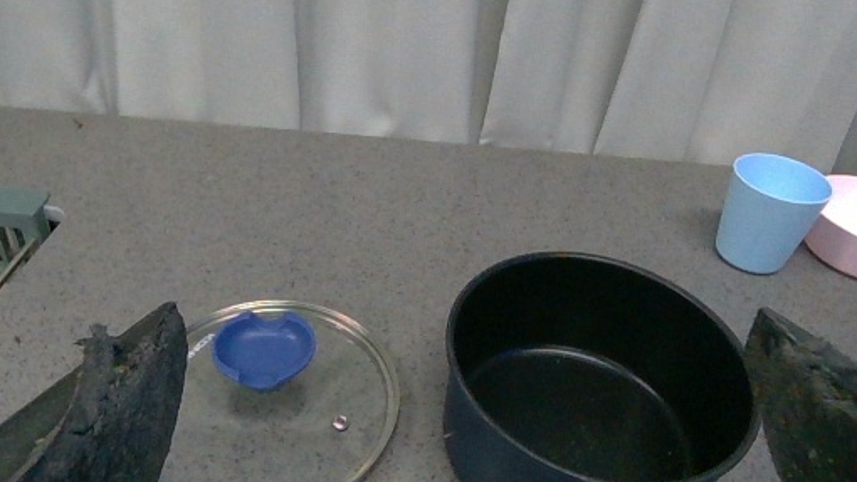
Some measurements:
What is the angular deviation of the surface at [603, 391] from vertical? 87 deg
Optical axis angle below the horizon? 36 deg
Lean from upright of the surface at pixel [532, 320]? 3 deg
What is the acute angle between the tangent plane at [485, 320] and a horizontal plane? 85 deg
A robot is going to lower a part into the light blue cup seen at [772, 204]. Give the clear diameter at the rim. 73 mm
